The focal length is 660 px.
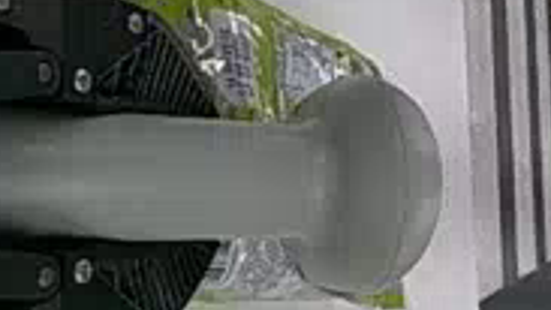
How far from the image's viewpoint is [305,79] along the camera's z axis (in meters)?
0.313

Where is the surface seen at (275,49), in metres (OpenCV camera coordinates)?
(0.001, -0.046, 0.295)

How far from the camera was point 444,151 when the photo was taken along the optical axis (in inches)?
25.00

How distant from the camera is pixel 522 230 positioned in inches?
161.48

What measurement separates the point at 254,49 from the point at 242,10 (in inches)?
0.68

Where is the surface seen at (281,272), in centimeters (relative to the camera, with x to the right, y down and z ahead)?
(0.4, 5.2, 29.4)

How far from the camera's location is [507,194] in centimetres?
378.7

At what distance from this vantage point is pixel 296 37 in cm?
31.2

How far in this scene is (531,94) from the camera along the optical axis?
14.813 feet

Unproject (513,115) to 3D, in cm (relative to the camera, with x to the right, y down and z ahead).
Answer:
(153.3, -25.9, 405.2)

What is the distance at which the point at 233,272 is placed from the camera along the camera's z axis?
10.97 inches

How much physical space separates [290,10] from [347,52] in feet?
0.271

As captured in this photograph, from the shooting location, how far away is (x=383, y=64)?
532mm

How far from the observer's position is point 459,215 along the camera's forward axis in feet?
2.162
